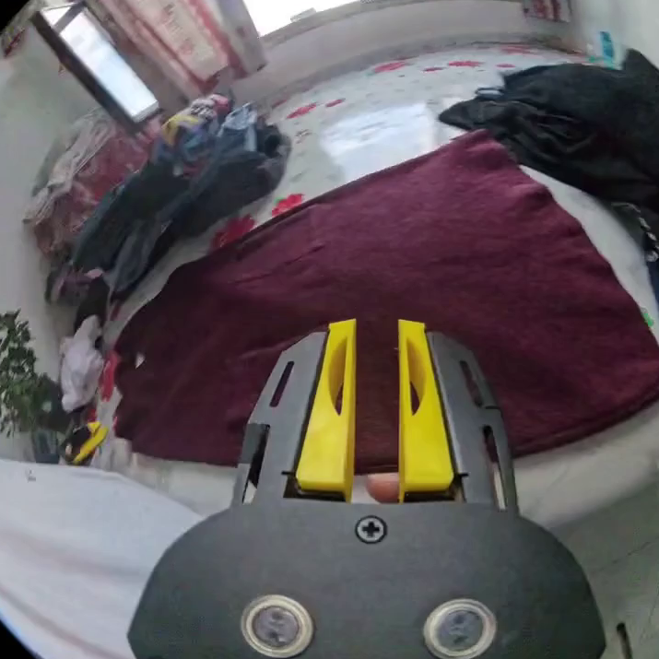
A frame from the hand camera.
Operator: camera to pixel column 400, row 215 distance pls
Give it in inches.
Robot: The camera is separated from pixel column 400, row 215 by 16.6 inches.
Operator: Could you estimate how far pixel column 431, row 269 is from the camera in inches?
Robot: The depth of pixel column 431, row 269 is 13.8 inches.
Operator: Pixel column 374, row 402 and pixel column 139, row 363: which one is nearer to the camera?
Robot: Comparing pixel column 374, row 402 with pixel column 139, row 363, the nearer to the camera is pixel column 374, row 402.
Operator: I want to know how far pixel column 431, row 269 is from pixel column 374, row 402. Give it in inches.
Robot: Measured point to point, pixel column 431, row 269 and pixel column 374, row 402 are 8.0 inches apart.
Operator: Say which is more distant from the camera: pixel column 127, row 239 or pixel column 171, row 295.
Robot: Given pixel column 127, row 239 and pixel column 171, row 295, the farther one from the lens is pixel column 127, row 239.
